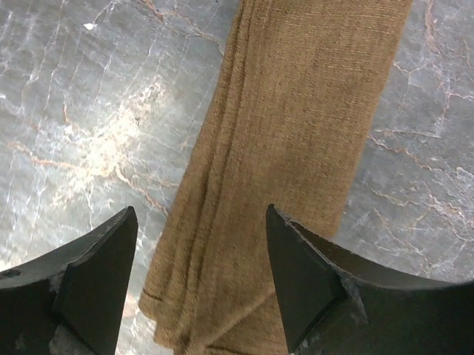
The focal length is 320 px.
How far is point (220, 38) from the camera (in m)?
0.177
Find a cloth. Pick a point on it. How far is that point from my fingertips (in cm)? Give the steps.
Where the fingertips would meet: at (200, 214), depth ~ 15.0 cm
Cloth: at (311, 47), depth ~ 16.1 cm
Forward = object depth - fingertip depth = 16.1 - 15.0 = 1.1 cm
Right of the fingertips ~ 5.6 cm
Down from the fingertips ~ -8.3 cm
Distance = sqrt(forward**2 + right**2 + down**2) = sqrt(1.1**2 + 5.6**2 + (-8.3)**2) = 10.1 cm
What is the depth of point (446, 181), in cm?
18.1
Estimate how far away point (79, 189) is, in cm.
18.7
